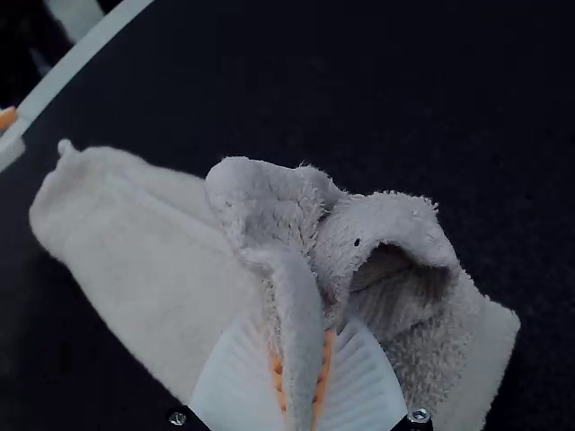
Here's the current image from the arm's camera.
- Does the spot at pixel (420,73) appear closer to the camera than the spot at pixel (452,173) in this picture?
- nope
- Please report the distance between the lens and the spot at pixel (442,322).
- The spot at pixel (442,322) appears at a camera distance of 14.7 cm.
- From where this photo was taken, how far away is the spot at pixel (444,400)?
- In camera coordinates, the spot at pixel (444,400) has a depth of 14.3 cm.
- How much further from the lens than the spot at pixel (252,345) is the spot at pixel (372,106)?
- The additional distance from the camera to the spot at pixel (372,106), beyond the spot at pixel (252,345), is 16.3 cm.
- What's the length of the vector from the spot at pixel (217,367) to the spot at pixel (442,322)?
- The spot at pixel (442,322) lies at a distance from the spot at pixel (217,367) of about 7.3 cm.
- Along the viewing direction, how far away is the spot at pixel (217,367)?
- The range from the camera to the spot at pixel (217,367) is 11.2 cm.
